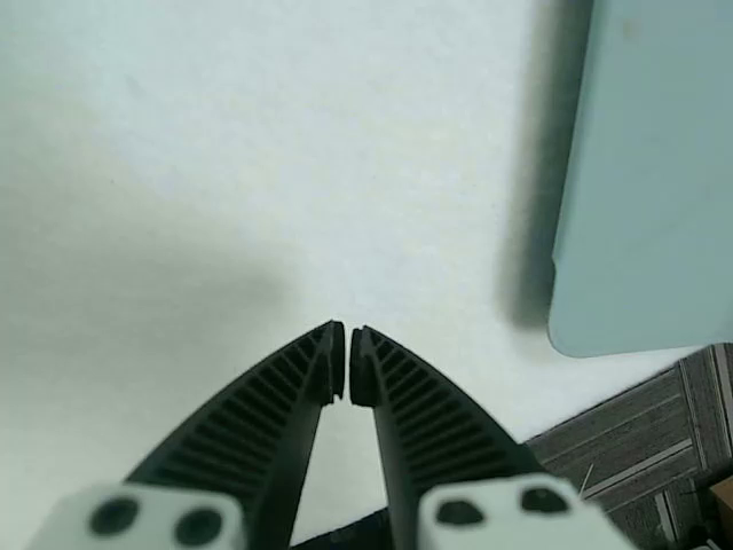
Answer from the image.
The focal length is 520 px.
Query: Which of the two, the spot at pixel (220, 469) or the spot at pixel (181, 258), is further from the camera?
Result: the spot at pixel (181, 258)
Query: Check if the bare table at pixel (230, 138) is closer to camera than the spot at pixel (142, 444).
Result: yes
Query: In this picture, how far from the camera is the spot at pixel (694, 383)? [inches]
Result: 44.8 inches
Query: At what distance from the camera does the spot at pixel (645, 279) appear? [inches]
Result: 6.6 inches
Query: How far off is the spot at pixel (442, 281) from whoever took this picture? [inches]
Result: 6.5 inches
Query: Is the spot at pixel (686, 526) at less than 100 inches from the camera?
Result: yes
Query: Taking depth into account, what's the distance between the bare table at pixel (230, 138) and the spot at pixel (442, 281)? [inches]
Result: 3.0 inches
